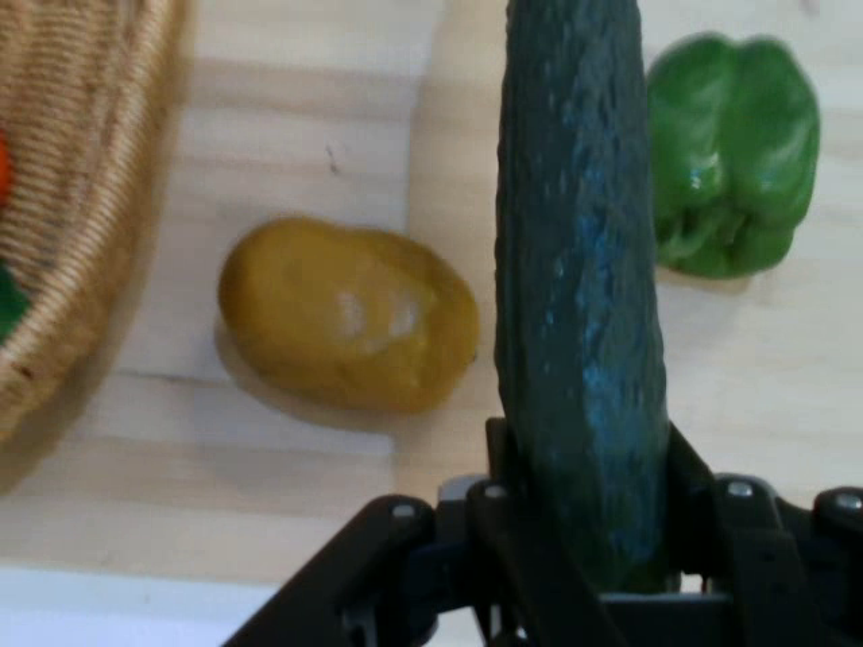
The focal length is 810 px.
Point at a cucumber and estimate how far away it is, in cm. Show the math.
Pixel: (580, 337)
Opposite edges: (498, 300), (655, 291)
Apparent span = √((655 − 498)² + (300 − 291)²) = 157 px
Actual span ≈ 3.0 cm
Depth = focal length × actual span / apparent span = 810 × 3.0 / 157 = 15.5 cm
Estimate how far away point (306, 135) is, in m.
0.342
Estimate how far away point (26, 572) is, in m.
0.283
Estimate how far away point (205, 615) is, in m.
0.280
